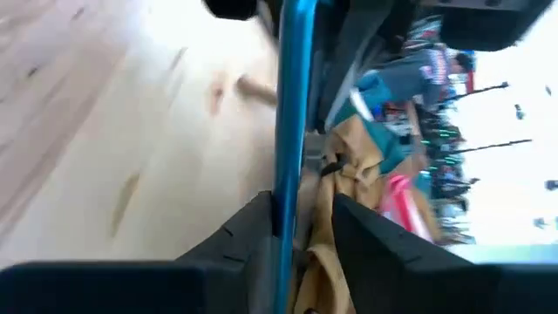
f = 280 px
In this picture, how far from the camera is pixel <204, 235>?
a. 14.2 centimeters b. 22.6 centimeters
b
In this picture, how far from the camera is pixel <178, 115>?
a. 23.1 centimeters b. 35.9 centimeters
a
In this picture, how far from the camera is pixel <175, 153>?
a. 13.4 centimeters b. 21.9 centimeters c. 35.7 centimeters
b
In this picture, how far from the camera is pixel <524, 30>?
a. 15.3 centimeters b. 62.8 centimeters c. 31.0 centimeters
a
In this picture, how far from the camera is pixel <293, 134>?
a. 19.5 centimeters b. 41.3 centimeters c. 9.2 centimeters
c
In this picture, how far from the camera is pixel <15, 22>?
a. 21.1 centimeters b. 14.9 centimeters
b
